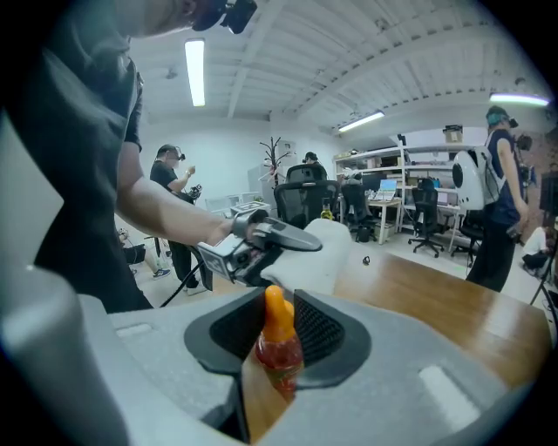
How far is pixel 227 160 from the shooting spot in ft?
7.607

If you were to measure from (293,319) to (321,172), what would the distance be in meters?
1.044

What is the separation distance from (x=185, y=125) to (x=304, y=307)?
10.562 feet

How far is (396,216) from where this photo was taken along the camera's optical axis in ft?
7.824

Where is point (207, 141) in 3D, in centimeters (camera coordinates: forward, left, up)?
(209.8, 140.8, 156.9)

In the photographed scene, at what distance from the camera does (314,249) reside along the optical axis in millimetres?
177

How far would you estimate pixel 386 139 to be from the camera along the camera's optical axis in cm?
286.7

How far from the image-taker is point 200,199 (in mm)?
2201

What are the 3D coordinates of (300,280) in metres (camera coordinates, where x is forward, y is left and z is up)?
(0.142, -0.023, -0.066)

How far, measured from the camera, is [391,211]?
247.7cm

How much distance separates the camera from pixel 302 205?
3.368 ft

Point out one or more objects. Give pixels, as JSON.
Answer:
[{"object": "bottle", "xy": [279, 353]}]

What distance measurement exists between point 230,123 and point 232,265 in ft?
10.183

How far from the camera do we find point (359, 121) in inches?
84.87

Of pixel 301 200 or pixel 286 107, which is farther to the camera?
pixel 286 107

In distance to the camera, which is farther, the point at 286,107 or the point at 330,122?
the point at 330,122

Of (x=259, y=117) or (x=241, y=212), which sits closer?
(x=241, y=212)

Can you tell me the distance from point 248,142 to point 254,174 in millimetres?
813
